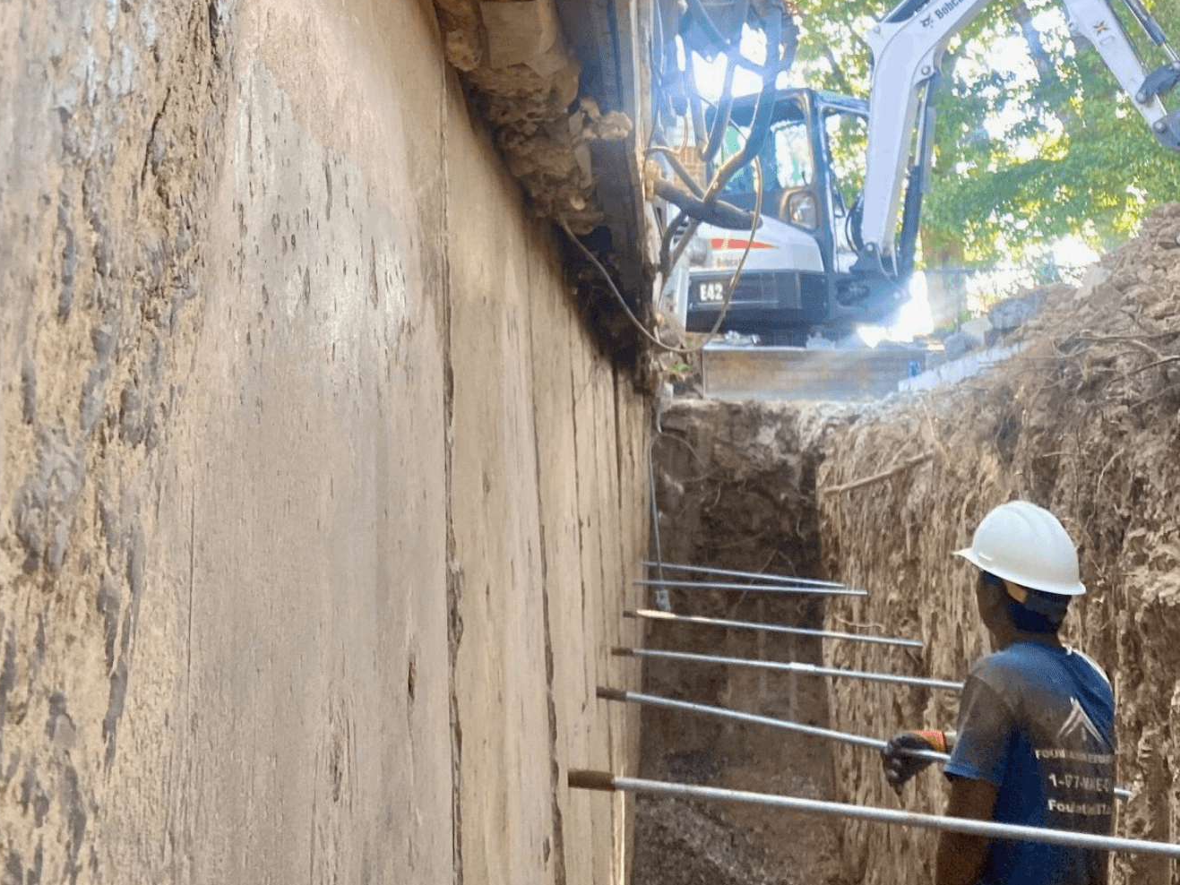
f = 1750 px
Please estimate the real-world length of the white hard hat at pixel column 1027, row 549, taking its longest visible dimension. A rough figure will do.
0.3m
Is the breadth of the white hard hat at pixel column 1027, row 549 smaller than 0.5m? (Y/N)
Y
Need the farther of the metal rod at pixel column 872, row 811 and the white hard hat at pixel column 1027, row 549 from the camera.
The white hard hat
